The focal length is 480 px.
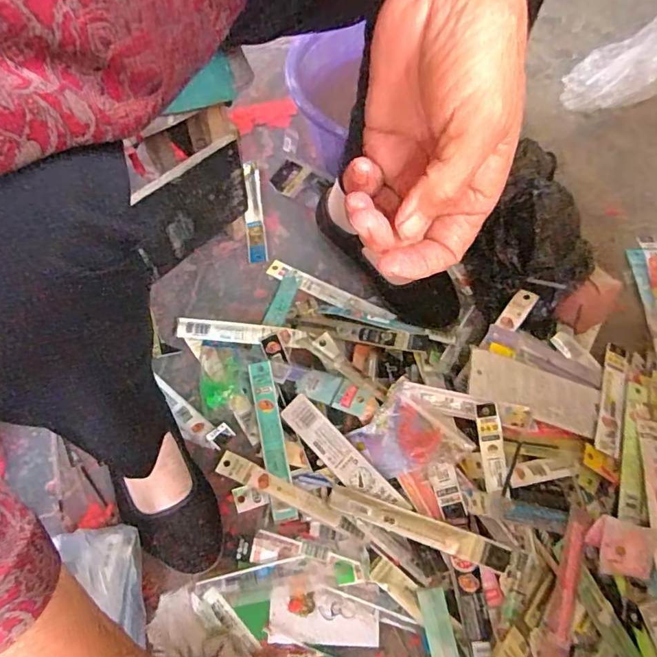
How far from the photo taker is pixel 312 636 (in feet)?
1.45

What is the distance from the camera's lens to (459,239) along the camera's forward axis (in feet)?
0.77

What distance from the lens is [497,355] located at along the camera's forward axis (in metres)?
0.54

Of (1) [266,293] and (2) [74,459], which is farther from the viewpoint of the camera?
(1) [266,293]

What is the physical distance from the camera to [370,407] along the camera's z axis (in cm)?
51.2

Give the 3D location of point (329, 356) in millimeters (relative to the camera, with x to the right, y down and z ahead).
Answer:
(0, 34, 536)

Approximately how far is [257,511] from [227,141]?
0.40m

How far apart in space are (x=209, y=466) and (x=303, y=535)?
12.7 cm

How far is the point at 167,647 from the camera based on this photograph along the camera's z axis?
1.058 ft

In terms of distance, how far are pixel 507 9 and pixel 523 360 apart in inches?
16.37

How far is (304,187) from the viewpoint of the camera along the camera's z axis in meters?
0.71

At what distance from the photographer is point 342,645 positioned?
17.35 inches

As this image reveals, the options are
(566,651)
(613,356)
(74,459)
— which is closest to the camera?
(566,651)

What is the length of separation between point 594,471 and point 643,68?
0.64 m

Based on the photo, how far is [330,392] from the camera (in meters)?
0.53

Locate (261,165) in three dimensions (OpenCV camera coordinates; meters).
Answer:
(-0.099, -0.229, 0.732)

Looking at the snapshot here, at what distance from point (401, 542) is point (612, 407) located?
287 mm

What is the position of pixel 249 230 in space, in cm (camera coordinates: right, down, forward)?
(-10.9, -12.8, 67.5)

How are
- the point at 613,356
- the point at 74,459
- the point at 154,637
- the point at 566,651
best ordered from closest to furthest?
the point at 154,637 < the point at 566,651 < the point at 74,459 < the point at 613,356

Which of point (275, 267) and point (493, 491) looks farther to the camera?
point (275, 267)

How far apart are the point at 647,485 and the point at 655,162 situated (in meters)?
0.54

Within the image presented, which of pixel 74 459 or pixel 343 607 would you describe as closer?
pixel 343 607

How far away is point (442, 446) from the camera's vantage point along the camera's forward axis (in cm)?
46.4
